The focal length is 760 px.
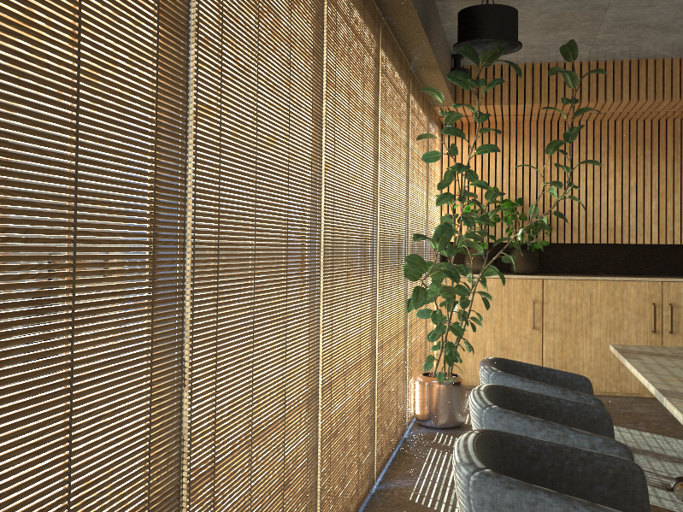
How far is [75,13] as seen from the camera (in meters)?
1.51

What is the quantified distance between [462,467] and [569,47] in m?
4.81

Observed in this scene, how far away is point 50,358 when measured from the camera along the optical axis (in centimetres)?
147

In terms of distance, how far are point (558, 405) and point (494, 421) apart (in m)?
0.64

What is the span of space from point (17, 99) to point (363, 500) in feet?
12.2

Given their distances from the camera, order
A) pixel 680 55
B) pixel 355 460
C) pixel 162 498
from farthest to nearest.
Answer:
pixel 680 55 → pixel 355 460 → pixel 162 498

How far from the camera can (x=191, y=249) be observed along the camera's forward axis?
2.08 meters

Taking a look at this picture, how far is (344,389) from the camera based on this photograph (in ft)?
13.2

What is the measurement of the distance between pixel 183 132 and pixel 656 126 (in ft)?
25.5

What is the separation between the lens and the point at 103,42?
1618 mm

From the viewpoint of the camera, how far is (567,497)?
2.06 m

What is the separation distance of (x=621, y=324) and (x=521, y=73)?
377cm

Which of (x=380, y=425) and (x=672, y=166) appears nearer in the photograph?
(x=380, y=425)

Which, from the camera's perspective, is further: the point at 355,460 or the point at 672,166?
the point at 672,166

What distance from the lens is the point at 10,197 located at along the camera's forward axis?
5.75 meters

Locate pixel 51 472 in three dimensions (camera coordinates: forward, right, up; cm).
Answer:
(148, -55, -41)

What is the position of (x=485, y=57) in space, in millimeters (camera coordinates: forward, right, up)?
(5587, 1073, 1481)

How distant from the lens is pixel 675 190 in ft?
27.9

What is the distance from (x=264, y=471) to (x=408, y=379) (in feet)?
12.4

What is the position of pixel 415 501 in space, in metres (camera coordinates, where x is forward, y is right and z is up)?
(4.70, 0.46, -1.50)

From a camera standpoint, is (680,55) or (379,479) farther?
(680,55)

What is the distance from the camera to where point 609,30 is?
6545mm

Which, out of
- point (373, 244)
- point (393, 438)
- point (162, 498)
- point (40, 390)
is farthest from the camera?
point (393, 438)
